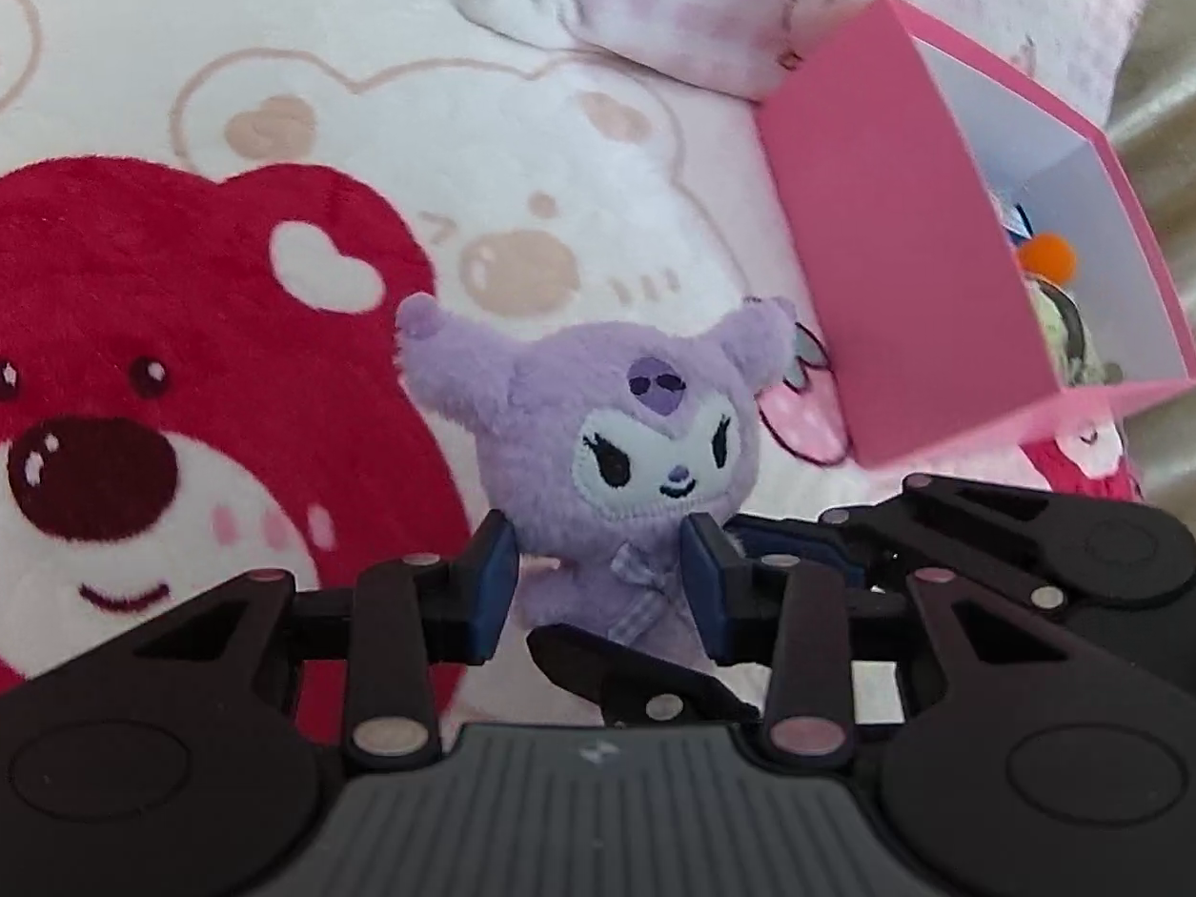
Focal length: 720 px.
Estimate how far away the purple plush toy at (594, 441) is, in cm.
16.0
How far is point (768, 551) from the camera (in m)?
0.17
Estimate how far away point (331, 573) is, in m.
0.19
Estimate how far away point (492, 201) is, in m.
0.27
